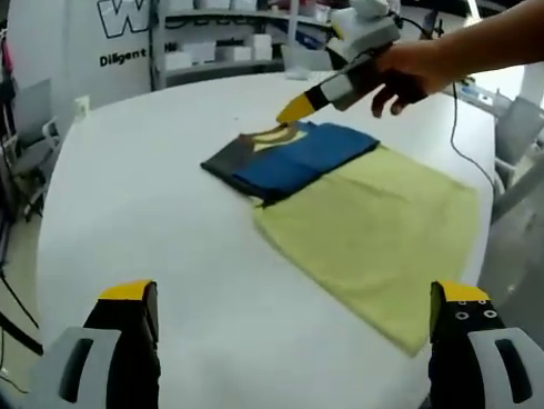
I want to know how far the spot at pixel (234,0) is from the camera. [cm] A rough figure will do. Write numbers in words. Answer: one hundred sixty-one centimetres
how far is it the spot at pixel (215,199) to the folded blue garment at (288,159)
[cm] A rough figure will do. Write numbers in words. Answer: fifteen centimetres
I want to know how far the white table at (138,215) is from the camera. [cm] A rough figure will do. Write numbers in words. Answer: twenty-eight centimetres
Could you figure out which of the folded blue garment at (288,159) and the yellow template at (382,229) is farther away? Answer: the folded blue garment
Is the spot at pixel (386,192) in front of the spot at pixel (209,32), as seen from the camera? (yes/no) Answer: yes
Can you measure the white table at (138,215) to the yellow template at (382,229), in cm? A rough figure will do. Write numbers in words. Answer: thirty-two centimetres
